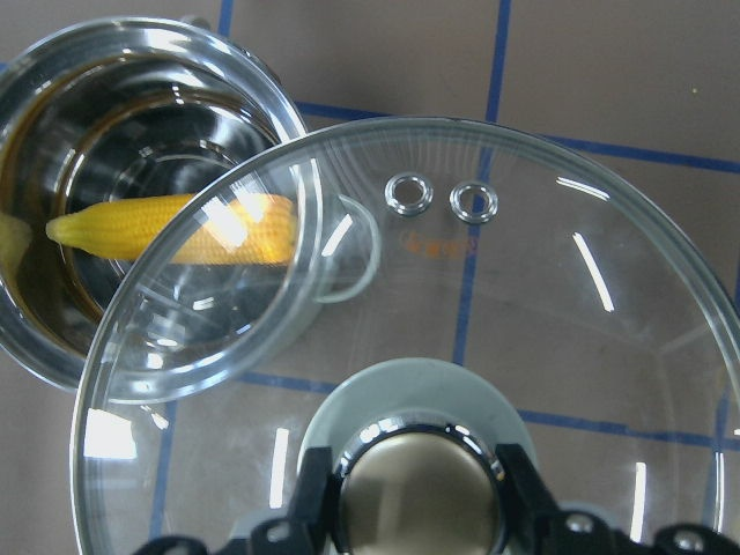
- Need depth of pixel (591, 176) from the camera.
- 202 mm.
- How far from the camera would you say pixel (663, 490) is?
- 207 mm.
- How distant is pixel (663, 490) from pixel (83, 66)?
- 403 mm.
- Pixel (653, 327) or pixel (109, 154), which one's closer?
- Pixel (653, 327).
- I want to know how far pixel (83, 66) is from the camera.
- 351 mm.
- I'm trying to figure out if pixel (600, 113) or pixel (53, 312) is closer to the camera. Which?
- Pixel (53, 312).
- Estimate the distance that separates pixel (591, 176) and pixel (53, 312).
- 358 mm.
